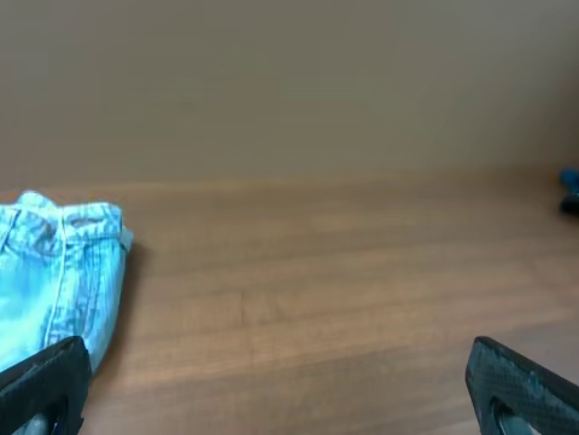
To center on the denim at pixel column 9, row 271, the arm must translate left.
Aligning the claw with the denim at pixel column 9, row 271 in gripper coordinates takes 10.0 in left and 5.2 in down.
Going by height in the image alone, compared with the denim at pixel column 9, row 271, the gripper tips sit lower.
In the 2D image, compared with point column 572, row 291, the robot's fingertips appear lower.
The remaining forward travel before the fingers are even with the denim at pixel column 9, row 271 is 9.1 in.
